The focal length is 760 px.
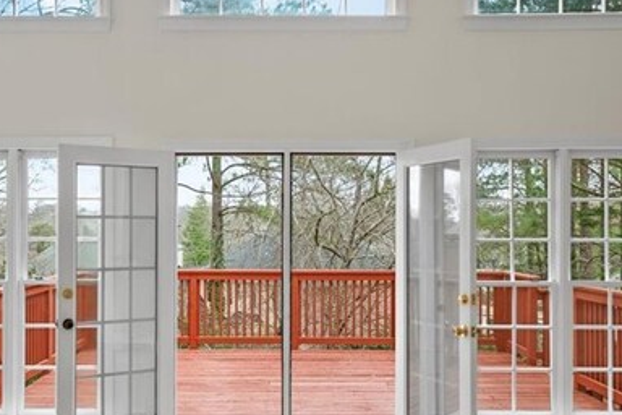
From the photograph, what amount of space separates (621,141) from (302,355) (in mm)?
4363

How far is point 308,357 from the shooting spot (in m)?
8.16

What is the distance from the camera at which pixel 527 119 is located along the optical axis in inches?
196

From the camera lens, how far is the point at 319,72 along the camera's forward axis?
16.3 ft

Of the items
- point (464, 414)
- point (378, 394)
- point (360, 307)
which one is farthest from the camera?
point (360, 307)

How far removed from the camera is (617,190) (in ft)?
16.6

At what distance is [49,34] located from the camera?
4895 millimetres

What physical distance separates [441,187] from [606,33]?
154 cm

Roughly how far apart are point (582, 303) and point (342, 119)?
2.02 m

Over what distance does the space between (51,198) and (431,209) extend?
248cm

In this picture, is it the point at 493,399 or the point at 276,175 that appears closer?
the point at 493,399

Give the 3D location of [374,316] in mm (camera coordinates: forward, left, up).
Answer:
(8722, -736, -1263)

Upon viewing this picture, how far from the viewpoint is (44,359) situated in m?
4.95

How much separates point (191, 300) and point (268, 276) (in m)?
0.93

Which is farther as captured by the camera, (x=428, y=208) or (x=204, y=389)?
(x=204, y=389)

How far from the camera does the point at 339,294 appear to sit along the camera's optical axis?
28.5 feet

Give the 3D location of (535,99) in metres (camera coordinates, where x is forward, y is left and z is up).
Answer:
(4.98, -1.46, 0.70)

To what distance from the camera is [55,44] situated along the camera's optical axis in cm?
489

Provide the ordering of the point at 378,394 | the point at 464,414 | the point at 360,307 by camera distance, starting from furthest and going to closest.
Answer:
the point at 360,307, the point at 378,394, the point at 464,414

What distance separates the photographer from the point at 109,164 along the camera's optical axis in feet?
15.3

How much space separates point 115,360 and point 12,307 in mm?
783

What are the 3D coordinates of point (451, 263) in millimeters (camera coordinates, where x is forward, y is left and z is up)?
(4566, -841, -337)
